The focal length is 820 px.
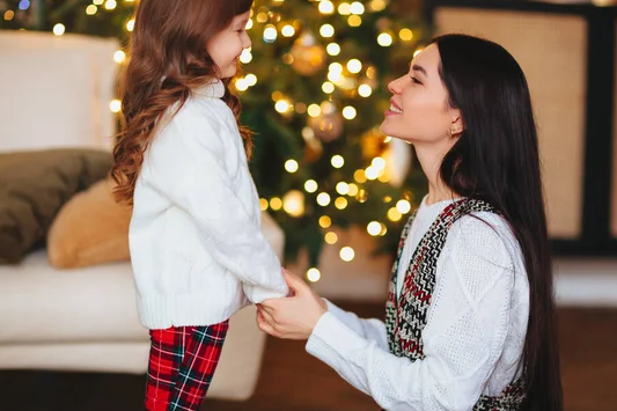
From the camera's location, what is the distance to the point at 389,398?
1.20 meters

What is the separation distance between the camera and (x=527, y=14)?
325 centimetres

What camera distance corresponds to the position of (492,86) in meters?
1.22

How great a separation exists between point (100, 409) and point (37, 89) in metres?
0.94

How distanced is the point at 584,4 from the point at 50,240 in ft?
7.76

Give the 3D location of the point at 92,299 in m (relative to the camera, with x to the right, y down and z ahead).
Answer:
(-0.49, 0.21, 1.87)

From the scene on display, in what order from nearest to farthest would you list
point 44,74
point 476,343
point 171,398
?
point 476,343 < point 171,398 < point 44,74

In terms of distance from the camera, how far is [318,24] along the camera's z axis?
275cm

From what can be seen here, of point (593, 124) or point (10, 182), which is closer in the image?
point (10, 182)

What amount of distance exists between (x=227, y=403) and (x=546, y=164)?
1739 millimetres

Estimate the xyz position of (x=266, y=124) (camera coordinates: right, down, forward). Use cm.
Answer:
(-13, -26, 261)

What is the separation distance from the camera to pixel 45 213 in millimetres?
1985

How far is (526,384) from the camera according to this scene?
4.23 ft

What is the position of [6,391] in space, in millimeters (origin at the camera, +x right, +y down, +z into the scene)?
(-827, 510, 2260)

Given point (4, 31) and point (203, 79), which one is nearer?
point (203, 79)

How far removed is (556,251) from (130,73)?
243 centimetres

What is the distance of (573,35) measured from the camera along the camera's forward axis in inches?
130

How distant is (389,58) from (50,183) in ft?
4.33

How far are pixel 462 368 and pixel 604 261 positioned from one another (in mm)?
2697

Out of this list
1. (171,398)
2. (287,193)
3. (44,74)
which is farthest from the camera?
(287,193)

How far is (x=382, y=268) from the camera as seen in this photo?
3.54 metres

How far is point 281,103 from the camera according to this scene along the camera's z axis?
2.70m

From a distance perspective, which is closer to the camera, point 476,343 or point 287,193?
point 476,343
